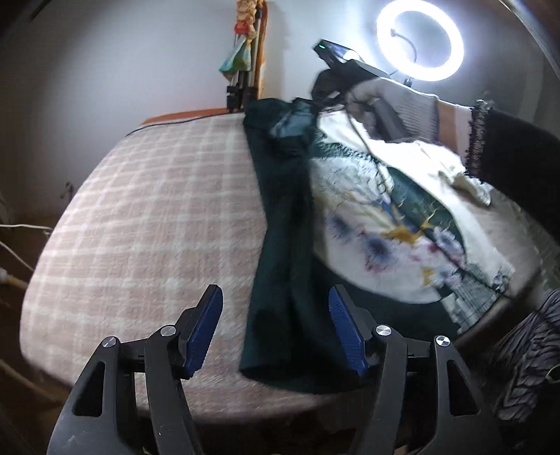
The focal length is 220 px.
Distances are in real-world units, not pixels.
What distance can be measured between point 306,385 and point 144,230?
21.1 centimetres

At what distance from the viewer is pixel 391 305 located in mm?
163

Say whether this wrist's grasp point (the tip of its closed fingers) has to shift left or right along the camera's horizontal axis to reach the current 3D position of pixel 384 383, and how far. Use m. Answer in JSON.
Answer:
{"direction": "right", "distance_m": 0.032}

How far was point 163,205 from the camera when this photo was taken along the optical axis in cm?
23.0

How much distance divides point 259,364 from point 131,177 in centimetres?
30.3

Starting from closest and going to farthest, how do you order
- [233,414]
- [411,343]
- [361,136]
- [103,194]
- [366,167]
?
[411,343] → [233,414] → [103,194] → [366,167] → [361,136]

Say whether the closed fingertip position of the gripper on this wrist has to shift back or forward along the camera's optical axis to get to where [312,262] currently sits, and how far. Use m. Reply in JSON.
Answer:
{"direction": "forward", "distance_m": 0.058}

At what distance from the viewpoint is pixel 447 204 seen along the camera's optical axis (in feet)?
0.95

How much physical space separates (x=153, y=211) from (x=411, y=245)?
304 mm

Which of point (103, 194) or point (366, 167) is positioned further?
point (366, 167)

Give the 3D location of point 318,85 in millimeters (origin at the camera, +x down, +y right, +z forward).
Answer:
(-201, 58, 241)

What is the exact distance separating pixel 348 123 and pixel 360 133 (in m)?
0.05

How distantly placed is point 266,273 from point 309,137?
0.884ft

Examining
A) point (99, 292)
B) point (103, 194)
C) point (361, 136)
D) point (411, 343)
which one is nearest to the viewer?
point (411, 343)

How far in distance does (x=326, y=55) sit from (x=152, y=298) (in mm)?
316

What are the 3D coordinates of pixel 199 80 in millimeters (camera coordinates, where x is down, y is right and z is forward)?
(-375, -188, 411)

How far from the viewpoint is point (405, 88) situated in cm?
16.8

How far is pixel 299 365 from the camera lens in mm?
131

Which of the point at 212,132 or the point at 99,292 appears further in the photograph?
the point at 212,132

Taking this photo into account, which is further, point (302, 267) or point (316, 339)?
point (302, 267)

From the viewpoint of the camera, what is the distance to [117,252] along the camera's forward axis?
0.587 feet

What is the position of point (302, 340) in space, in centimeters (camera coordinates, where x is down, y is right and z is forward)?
(7.7, 1.9, 14.1)

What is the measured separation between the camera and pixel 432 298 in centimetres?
17.1

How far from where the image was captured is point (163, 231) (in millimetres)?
203

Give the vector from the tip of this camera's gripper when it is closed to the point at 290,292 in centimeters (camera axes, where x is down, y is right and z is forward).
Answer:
(1.1, 1.1, 3.3)

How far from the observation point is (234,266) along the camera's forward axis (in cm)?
18.6

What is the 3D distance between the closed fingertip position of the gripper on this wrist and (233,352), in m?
0.06
